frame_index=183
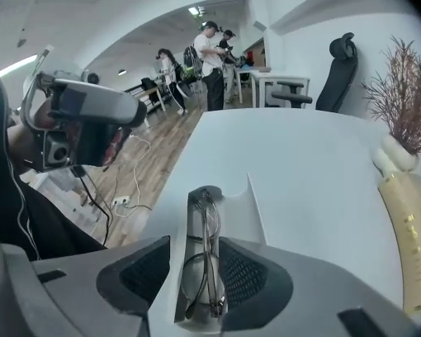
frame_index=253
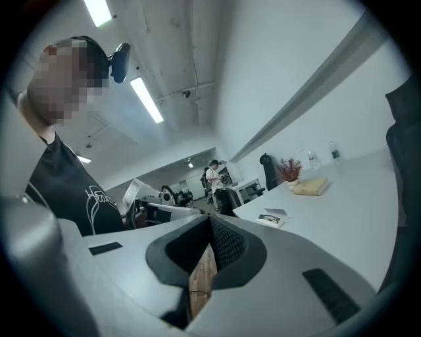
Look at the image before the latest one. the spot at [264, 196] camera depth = 0.177 meters
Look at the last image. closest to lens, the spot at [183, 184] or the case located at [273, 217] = The case located at [273, 217]
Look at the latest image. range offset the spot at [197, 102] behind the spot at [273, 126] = 1.089 meters
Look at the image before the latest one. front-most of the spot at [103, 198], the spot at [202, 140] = The spot at [202, 140]
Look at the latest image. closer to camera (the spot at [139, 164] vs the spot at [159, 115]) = The spot at [159, 115]
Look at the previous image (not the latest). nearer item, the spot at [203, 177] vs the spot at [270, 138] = The spot at [203, 177]
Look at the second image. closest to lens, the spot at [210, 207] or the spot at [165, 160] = The spot at [165, 160]
